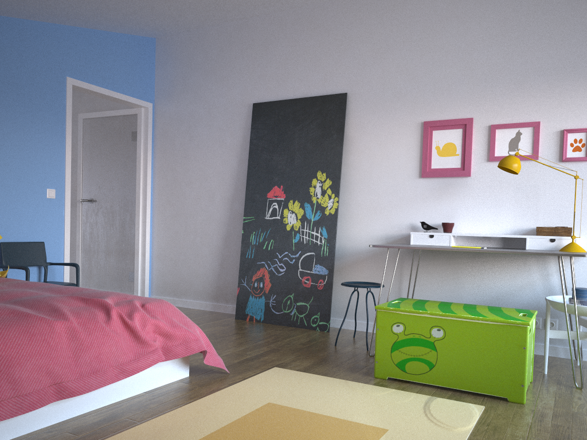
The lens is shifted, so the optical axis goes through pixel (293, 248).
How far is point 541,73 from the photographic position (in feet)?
11.8

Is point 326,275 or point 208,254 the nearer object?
point 326,275

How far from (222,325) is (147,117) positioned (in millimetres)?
2437

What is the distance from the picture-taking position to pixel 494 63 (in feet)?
12.3

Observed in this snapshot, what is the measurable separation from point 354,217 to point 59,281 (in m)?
2.67

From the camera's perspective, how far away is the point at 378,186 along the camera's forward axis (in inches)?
166

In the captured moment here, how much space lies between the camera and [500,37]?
3.73m

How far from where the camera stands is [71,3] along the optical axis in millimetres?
3779

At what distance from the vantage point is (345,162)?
434cm

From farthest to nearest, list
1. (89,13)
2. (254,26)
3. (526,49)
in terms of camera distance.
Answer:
(254,26) → (89,13) → (526,49)

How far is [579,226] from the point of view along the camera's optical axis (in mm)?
3501

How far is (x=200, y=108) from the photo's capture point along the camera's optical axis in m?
5.11

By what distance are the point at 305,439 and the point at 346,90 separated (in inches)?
124

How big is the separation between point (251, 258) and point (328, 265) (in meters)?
0.78

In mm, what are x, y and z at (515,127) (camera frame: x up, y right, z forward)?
(871, 1602, 3670)

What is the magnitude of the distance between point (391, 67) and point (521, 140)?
3.91 feet

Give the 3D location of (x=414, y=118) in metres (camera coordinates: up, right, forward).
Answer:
(1.03, 0.96, 4.05)

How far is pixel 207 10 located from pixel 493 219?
293 centimetres

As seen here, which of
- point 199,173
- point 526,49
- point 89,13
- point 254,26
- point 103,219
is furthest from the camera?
point 103,219

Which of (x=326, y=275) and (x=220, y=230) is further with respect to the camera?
(x=220, y=230)

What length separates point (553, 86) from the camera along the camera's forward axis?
11.7 ft

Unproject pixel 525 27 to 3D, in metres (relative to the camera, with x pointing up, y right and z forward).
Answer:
(1.59, 1.66, 3.64)
